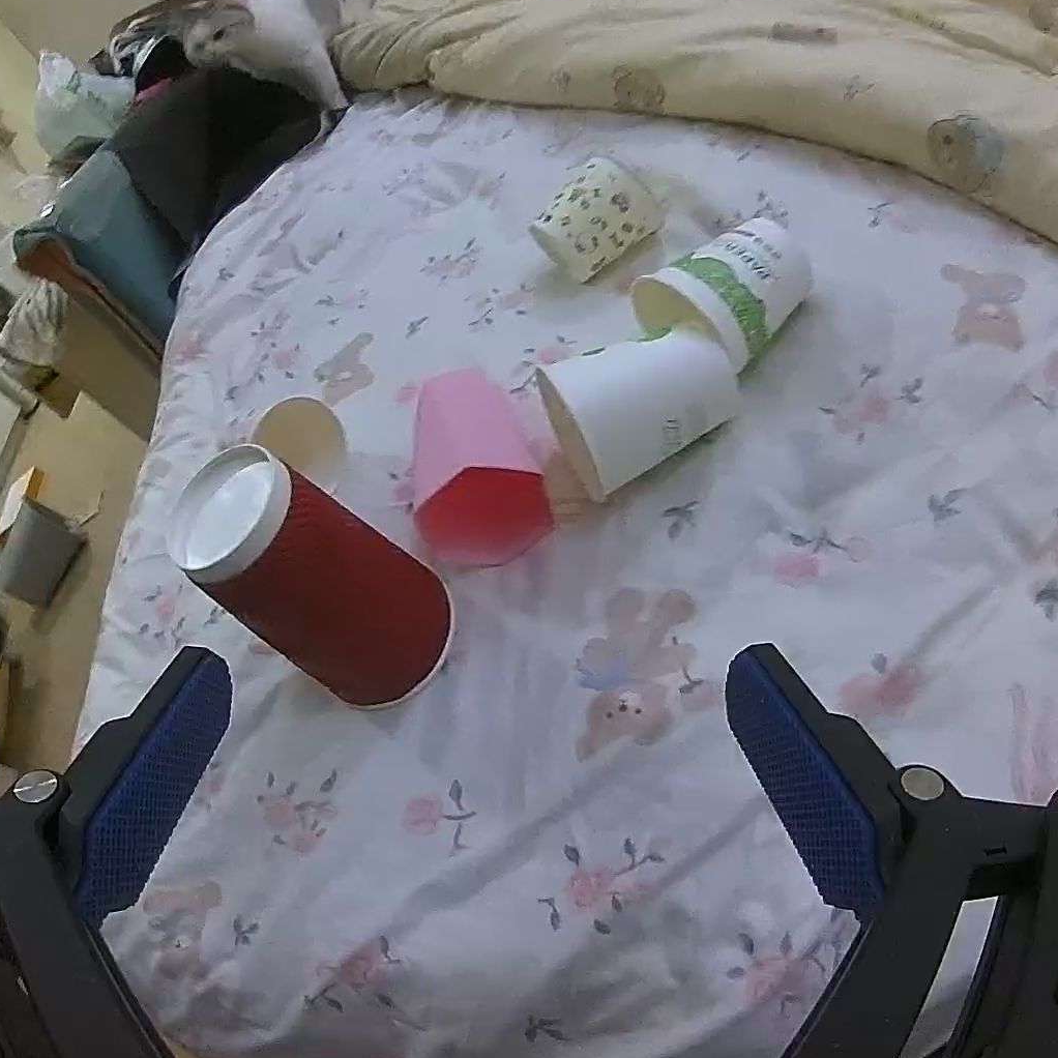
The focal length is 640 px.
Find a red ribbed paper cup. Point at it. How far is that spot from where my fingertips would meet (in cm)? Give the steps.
Where the fingertips would meet: at (484, 651), depth ~ 12.9 cm
Red ribbed paper cup: at (287, 559), depth ~ 23.4 cm
Ahead = object depth - fingertip depth = 23.4 - 12.9 = 10.5 cm
Right of the fingertips ~ -7.4 cm
Down from the fingertips ~ -0.5 cm
Distance = sqrt(ahead**2 + right**2 + down**2) = sqrt(10.5**2 + (-7.4)**2 + (-0.5)**2) = 12.9 cm
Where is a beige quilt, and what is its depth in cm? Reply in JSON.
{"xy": [827, 40], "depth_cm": 34.2}
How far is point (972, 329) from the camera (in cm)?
24.8
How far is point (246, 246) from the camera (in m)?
0.663
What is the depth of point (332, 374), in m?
0.475
